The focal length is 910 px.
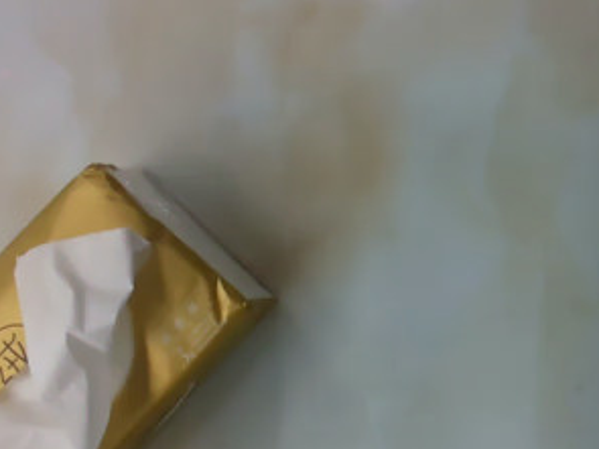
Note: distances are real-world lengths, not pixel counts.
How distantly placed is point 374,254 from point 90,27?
0.167m

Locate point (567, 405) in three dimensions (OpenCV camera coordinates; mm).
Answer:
(122, 83, 405)

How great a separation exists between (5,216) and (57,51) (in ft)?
0.260

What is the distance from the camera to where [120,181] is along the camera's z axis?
39.6 cm

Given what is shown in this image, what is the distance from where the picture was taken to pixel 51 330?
1.191 feet

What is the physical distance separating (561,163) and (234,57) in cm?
15.9

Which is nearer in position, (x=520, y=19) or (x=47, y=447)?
(x=47, y=447)

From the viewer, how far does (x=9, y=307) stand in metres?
0.384

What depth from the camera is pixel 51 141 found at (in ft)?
1.465

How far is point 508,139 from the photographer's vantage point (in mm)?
416

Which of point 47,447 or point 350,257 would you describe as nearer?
point 47,447

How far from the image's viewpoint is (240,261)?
1.418ft

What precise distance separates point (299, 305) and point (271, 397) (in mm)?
44

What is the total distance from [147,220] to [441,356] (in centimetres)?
14.3

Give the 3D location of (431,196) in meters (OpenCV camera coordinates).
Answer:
(0.060, -0.013, 0.420)

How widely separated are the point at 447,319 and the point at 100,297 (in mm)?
152

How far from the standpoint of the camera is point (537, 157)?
0.413 m

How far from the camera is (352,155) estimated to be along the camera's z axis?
42.7 centimetres

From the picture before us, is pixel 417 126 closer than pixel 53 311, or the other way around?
pixel 53 311

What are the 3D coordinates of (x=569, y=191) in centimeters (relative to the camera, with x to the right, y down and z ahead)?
(12.3, -1.5, 41.0)

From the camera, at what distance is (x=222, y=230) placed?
434mm
